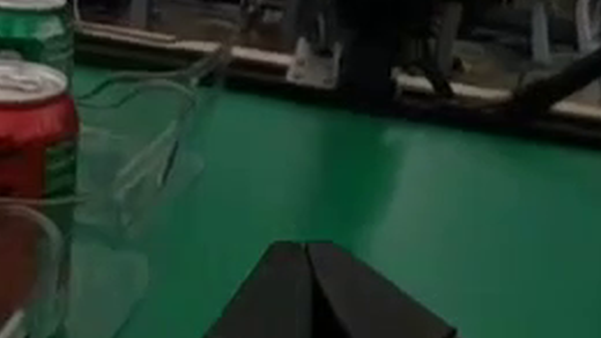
Q1. Please tell me the depth of point (301, 274) as seen from the camera. Use cm.
A1. 9.3 centimeters

Q2. does point (105, 33) sit closer to the lens than point (555, 174) does
A2. no

Q3. Estimate depth: point (398, 144). Use cm.
A3. 68.1 centimeters

